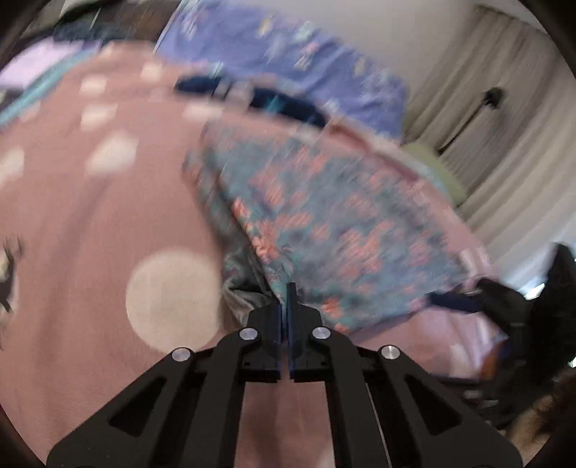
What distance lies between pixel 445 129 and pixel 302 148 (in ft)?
4.958

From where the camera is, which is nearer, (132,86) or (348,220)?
(348,220)

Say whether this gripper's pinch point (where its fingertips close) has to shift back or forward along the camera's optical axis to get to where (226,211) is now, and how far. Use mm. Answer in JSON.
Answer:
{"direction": "forward", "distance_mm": 39}

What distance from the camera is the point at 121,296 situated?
10.9 centimetres

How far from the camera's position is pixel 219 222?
0.166 meters

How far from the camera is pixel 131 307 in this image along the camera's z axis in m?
0.109

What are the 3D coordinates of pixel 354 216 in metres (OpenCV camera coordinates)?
(0.082, -0.021, 0.252)

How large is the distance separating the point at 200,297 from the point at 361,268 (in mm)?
141

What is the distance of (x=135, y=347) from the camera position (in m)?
0.096

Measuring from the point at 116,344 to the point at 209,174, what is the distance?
0.531 ft

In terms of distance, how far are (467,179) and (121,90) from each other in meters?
1.638

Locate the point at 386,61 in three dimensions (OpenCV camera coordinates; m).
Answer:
(0.705, -1.197, 1.054)

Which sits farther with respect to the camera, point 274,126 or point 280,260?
point 274,126

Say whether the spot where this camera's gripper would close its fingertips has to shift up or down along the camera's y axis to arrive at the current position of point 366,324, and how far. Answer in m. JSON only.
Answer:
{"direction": "down", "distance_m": 0.035}

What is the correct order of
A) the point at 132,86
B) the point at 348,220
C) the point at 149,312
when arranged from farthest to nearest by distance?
the point at 132,86, the point at 348,220, the point at 149,312

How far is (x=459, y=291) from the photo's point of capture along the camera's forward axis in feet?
0.466

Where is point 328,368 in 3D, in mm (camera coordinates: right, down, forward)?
(15, 47, 66)

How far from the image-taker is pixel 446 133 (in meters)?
1.139

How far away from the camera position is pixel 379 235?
0.821 feet

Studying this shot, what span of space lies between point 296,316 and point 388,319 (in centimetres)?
12.2

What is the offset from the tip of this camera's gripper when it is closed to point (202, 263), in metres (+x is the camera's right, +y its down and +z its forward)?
(-0.058, -0.014, 0.017)

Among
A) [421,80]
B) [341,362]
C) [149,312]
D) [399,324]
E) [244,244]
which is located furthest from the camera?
[421,80]

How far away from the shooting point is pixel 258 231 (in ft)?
0.515

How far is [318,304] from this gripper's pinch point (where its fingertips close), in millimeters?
32

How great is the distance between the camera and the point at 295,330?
0.086m

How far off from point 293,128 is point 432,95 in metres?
1.670

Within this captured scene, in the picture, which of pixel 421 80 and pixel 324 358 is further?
pixel 421 80
